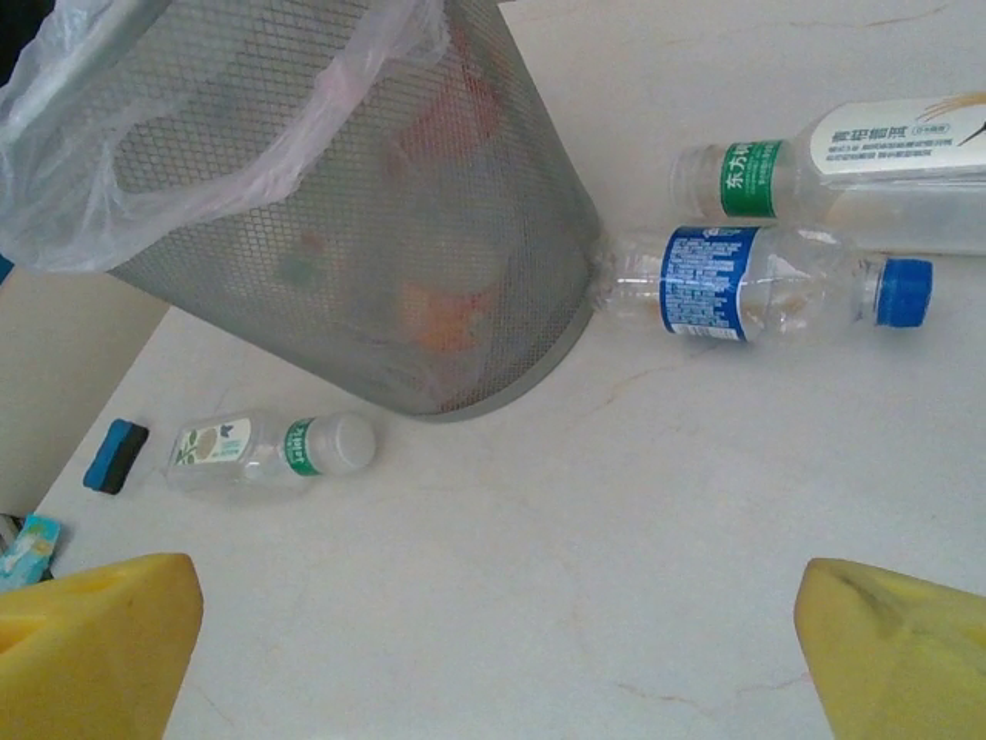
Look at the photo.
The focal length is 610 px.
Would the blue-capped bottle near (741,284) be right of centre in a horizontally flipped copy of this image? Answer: No.
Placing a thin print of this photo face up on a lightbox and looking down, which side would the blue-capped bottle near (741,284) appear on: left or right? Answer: Right.
